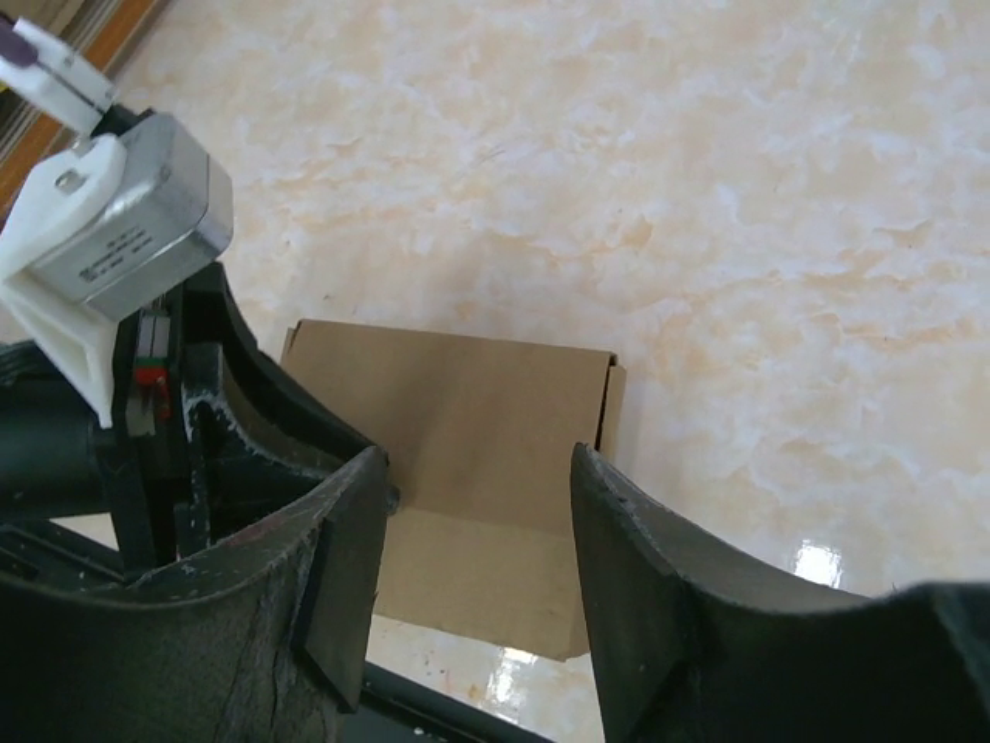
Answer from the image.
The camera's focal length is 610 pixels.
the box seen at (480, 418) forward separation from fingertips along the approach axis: 8.7 centimeters
